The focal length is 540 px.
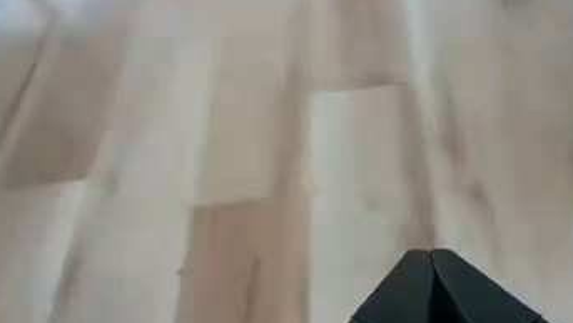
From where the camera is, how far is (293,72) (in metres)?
0.239

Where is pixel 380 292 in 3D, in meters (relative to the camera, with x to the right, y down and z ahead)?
(0.015, 0.020, 0.082)

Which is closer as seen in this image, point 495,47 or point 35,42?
point 495,47

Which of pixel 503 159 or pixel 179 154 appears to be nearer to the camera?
pixel 503 159

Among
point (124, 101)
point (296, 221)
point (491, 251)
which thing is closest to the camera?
point (491, 251)

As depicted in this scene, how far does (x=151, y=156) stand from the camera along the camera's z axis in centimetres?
22.8

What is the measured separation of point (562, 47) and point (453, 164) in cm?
7.7

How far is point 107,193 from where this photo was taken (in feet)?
0.724

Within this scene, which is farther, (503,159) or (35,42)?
(35,42)

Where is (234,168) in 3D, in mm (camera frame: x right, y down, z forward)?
(-19, 3, 214)

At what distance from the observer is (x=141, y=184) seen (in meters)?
0.219

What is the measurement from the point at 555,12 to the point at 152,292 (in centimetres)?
20.0

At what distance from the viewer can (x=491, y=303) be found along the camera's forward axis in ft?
0.245

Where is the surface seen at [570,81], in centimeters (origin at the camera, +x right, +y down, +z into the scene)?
(11.3, -3.2, 20.1)

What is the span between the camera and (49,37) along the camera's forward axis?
29.5cm

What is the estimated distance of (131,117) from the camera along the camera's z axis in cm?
24.4

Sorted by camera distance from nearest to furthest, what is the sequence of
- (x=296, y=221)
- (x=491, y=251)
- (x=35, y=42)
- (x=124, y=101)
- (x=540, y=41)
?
(x=491, y=251), (x=296, y=221), (x=540, y=41), (x=124, y=101), (x=35, y=42)

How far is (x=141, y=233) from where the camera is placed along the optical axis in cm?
20.5

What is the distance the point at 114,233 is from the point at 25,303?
0.116 feet

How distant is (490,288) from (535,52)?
6.50 inches

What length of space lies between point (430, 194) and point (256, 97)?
88 mm

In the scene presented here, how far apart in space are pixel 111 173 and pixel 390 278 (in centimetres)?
16.3

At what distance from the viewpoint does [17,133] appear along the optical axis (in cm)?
25.4
